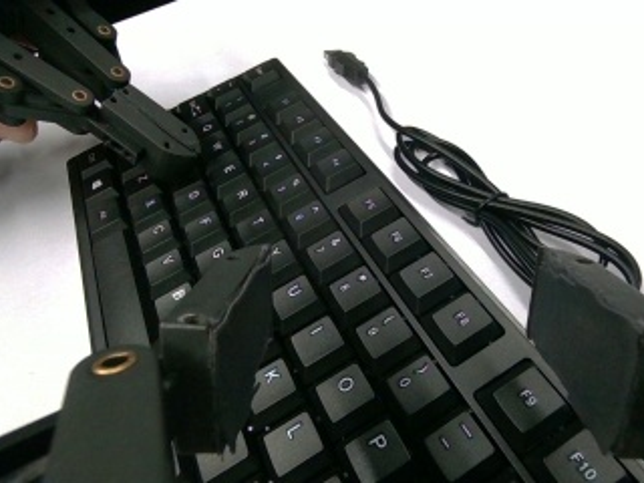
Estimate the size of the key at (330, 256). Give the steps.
Real size ≈ 1.6 cm
Edges: (311, 269), (350, 245)
Apparent size = sqrt((350 - 311)^2 + (269 - 245)^2) = 46 px
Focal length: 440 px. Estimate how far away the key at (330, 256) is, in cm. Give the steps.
Depth = focal length * real size / apparent size = 440 * 1.6 / 46 = 15.3 cm
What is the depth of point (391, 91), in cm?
24.5
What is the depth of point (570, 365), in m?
0.08
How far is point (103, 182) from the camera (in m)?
0.21
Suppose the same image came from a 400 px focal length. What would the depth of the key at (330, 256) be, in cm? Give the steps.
Depth = focal length * real size / apparent size = 400 * 1.6 / 46 = 13.9 cm
